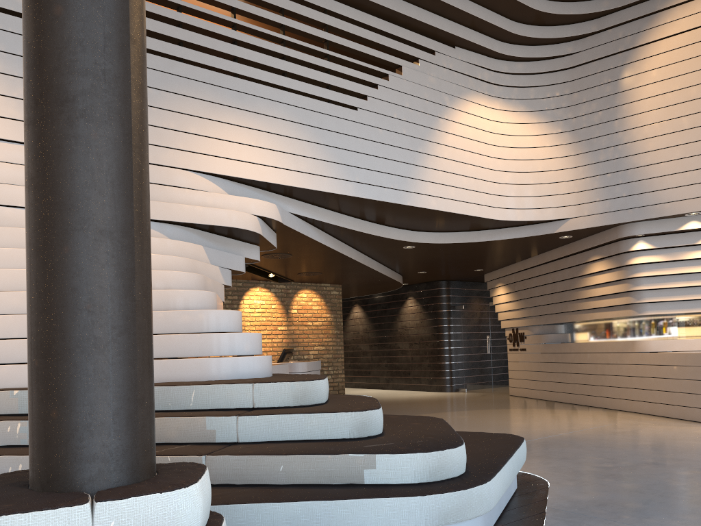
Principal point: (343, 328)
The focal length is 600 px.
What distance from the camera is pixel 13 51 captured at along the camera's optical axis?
492 centimetres

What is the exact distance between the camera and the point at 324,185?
6793mm

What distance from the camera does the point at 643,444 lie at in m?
6.33

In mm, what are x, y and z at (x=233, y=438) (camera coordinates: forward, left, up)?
(3624, 659, -662)

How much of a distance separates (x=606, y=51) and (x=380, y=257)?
14.9 ft

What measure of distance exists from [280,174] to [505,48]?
4371mm

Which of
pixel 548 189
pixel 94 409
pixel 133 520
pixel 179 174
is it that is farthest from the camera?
pixel 548 189

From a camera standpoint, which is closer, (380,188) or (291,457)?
(291,457)

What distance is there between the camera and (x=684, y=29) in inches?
305

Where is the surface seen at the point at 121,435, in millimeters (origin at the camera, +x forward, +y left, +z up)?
(1823, 670, -325)

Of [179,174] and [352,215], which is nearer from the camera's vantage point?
[179,174]

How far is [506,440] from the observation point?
456cm

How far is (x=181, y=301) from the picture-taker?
4731 millimetres

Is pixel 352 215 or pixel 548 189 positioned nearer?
pixel 352 215

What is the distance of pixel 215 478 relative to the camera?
10.8 feet

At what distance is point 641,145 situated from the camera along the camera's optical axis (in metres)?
8.11

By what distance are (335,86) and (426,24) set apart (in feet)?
5.75

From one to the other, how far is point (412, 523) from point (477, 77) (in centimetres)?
730

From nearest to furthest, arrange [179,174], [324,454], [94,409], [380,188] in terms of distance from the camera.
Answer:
1. [94,409]
2. [324,454]
3. [179,174]
4. [380,188]

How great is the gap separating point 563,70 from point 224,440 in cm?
783

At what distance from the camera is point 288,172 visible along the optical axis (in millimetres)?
6502

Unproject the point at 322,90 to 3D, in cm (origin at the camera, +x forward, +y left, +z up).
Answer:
(684, 23, 270)

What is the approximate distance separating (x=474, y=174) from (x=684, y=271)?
10.4 feet
